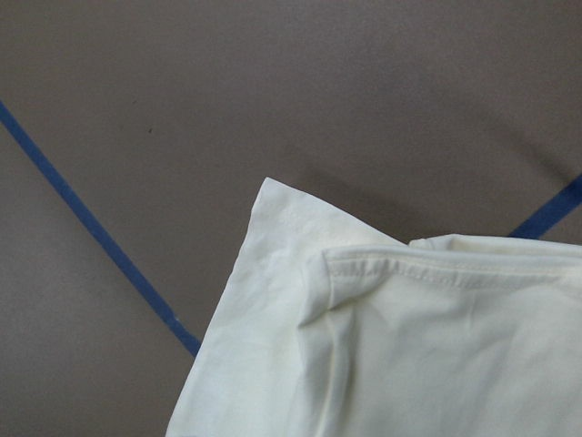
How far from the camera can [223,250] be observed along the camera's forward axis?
24.7 cm

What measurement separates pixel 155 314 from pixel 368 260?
0.482 feet

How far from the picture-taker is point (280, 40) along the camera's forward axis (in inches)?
9.01

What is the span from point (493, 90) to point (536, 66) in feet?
0.066

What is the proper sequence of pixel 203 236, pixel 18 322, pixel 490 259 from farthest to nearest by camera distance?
pixel 18 322
pixel 203 236
pixel 490 259

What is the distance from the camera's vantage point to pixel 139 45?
0.256 metres

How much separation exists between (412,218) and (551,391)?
0.100 m

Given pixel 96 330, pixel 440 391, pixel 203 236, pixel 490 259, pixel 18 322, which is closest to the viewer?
pixel 490 259

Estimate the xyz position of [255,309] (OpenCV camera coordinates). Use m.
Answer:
(-0.020, 0.052, 0.238)

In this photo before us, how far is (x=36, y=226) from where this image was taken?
0.950 ft

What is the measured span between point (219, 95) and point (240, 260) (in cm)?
9.6

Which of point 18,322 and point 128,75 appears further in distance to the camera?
point 18,322

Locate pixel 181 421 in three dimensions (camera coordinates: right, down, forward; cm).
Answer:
(-6.8, 12.6, 25.8)

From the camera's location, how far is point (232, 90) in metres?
0.239

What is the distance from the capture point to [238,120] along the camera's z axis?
0.785 ft

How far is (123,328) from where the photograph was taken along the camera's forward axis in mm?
273

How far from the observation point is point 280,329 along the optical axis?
0.233 metres

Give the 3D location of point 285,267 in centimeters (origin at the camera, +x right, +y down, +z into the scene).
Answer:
(-0.3, 2.7, 23.0)

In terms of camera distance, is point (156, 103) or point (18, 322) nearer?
point (156, 103)

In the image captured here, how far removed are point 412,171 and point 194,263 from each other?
0.137 m

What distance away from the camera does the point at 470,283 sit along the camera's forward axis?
0.186 m

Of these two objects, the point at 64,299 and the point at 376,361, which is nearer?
the point at 376,361

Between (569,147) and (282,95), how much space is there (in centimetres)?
14.1
